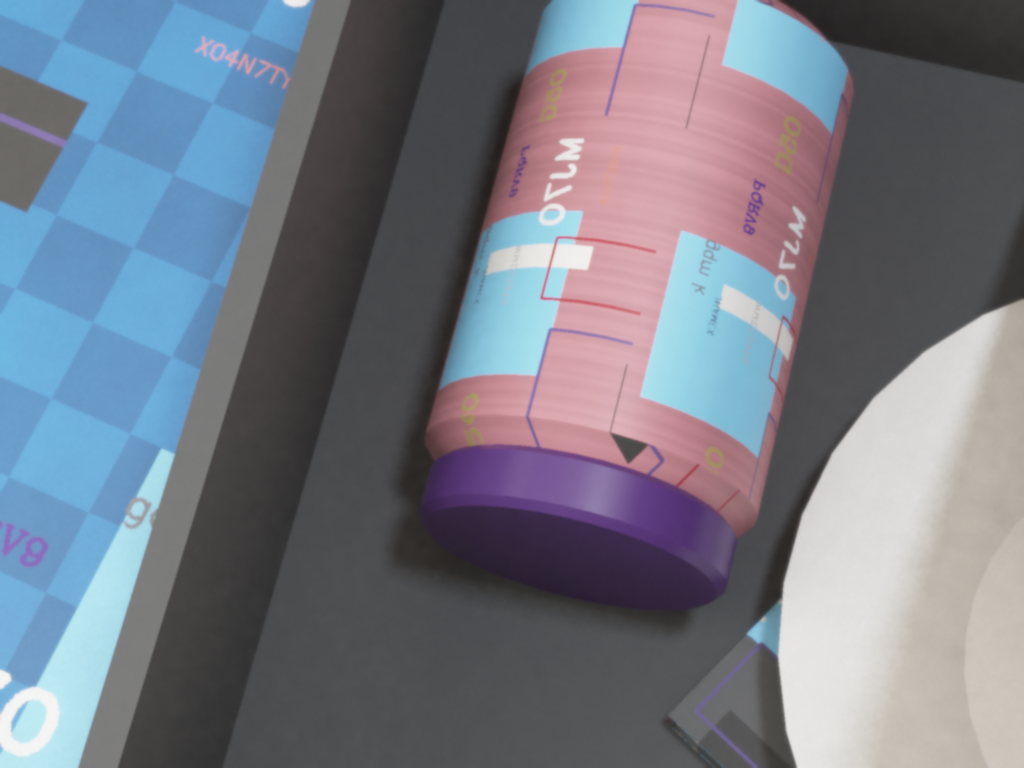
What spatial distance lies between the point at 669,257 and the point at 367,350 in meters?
0.109

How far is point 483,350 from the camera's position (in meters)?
0.572

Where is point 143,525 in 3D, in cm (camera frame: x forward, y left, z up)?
(63.3, 9.4, -3.6)

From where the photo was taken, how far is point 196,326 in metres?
0.650

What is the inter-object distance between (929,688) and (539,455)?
0.372ft

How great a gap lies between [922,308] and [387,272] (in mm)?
140

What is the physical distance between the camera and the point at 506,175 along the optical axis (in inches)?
23.48

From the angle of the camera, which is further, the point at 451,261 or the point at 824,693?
the point at 451,261

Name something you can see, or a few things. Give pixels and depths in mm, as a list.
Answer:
- jar [637, 298]: 562 mm

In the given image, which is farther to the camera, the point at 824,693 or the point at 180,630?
the point at 824,693

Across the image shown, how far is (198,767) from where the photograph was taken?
57.7 centimetres

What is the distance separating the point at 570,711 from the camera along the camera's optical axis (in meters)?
0.612

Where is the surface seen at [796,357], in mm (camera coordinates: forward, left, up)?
(642, -73, 7)

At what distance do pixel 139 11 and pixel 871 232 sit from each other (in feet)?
0.681

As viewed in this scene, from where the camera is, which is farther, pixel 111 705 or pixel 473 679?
pixel 473 679

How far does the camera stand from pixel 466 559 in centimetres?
60.7

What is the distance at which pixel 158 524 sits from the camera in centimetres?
50.8

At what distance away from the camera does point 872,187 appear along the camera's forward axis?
657 mm
